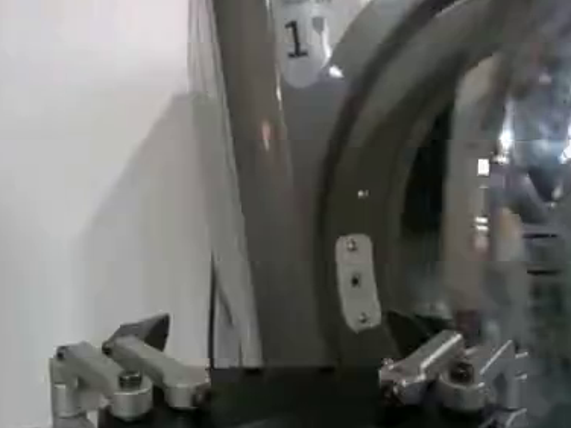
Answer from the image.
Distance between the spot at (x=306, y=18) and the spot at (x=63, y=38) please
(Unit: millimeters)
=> about 971 mm
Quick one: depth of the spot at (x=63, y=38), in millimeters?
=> about 1192 mm
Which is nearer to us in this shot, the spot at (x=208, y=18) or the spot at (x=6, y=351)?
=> the spot at (x=208, y=18)
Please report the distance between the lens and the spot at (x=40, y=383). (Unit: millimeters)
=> about 1095 mm
